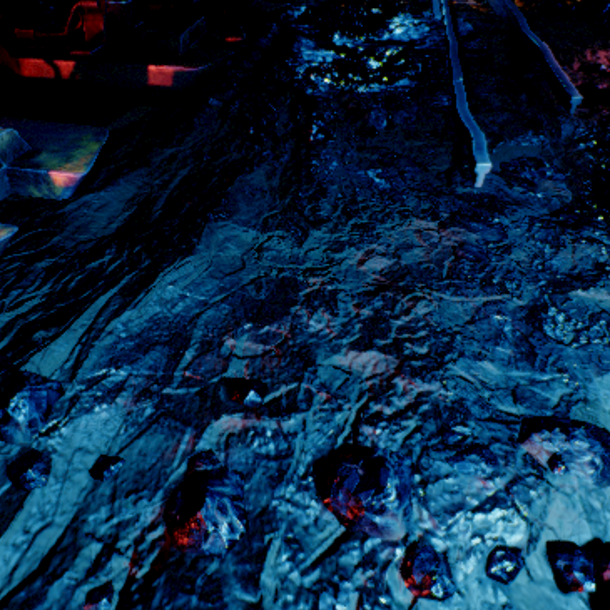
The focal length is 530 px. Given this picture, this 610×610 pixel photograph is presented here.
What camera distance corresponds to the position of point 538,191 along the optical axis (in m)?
3.10

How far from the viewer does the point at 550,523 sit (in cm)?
146

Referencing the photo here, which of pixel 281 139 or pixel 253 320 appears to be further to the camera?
pixel 281 139

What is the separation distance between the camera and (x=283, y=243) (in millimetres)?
2391

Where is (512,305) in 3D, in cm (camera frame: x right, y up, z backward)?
(80, 1, -217)

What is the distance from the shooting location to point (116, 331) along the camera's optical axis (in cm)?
181

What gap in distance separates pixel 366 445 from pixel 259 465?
31 centimetres

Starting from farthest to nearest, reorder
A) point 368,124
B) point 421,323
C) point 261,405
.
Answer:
point 368,124 > point 421,323 > point 261,405

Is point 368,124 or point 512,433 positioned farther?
point 368,124

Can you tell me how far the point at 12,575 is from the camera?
1.20 metres

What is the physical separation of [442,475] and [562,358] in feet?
2.41

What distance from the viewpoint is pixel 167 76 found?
13.0ft

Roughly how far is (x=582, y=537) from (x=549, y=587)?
0.59 ft

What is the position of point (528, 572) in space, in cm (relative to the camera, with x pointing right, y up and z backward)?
(52, -63, -137)

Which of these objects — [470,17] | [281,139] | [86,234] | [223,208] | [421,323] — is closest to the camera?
[421,323]

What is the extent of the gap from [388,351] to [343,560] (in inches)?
29.0

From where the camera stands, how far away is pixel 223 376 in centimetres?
173

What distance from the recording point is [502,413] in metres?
1.71

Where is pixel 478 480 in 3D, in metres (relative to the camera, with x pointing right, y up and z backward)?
(0.46, -0.46, -1.51)

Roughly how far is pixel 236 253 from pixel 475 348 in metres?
1.03

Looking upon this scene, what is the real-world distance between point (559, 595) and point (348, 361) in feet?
2.66

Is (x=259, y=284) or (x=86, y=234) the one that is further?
(x=86, y=234)

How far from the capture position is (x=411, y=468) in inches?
57.6
